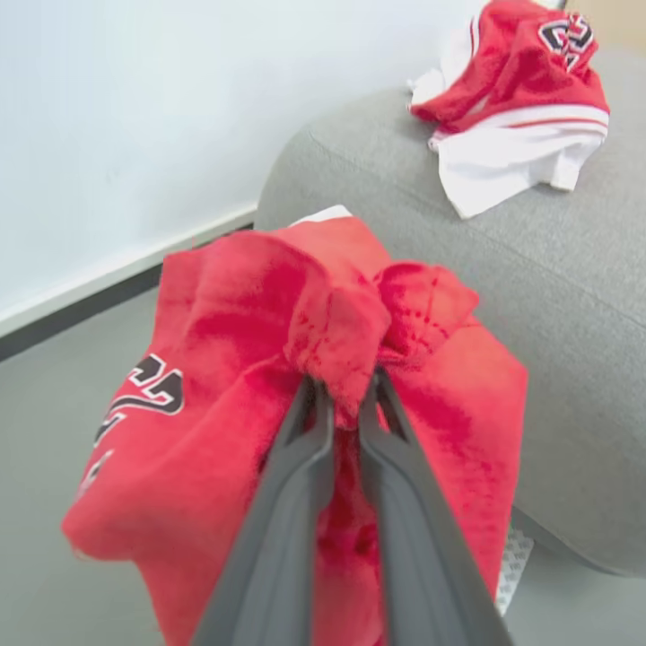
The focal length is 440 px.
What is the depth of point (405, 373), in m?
0.11
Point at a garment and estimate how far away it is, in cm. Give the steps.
Position in the image: (512, 97)
Opposite edges: (435, 121), (597, 77)
Span in pixels = √((597 - 435)² + (121 - 77)²) = 168 px
True span ≈ 14.2 cm
Distance from the camera = focal length · true span / span in pixels = 440 · 14.2 / 168 = 37.2 cm
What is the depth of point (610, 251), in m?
0.34
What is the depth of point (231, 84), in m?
0.59
